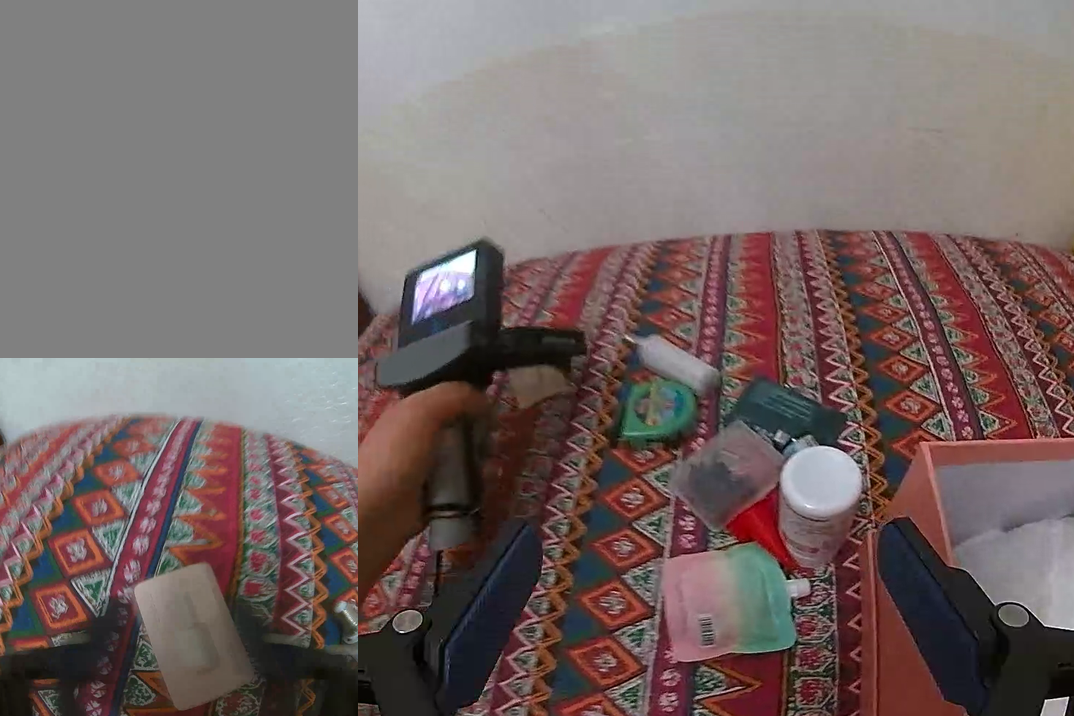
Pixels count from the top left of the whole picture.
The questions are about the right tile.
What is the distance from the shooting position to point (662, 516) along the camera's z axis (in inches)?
12.26

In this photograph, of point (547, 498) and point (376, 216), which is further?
point (376, 216)

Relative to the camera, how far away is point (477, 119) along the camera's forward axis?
58.0 centimetres

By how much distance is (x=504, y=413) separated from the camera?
40.8cm

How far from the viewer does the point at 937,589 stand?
7.6 centimetres

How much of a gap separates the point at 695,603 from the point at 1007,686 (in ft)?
0.792

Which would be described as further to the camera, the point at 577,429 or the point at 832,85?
the point at 832,85

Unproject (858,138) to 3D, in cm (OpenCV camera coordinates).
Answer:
(20.4, -32.3, 58.1)

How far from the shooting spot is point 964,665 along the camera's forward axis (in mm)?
60

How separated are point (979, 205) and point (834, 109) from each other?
0.919 feet

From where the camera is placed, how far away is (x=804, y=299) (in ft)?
1.594

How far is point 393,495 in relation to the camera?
20.2 cm

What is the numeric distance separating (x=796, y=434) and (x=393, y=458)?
0.931 ft

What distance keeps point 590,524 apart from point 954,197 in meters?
0.676

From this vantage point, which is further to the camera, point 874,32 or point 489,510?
point 874,32

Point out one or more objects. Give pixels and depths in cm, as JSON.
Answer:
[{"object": "pink-green pouch", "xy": [727, 608], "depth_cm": 25.2}]

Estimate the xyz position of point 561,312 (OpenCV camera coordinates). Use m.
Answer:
(-0.187, -0.057, 0.527)

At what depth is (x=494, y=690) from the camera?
21.5cm
